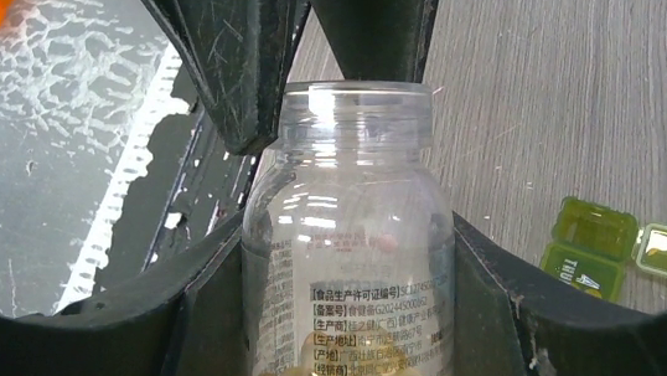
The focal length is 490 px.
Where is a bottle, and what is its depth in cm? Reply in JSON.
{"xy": [347, 226], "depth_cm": 9.5}
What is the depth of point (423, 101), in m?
0.105
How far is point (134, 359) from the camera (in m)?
0.063
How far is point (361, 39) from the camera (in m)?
0.137
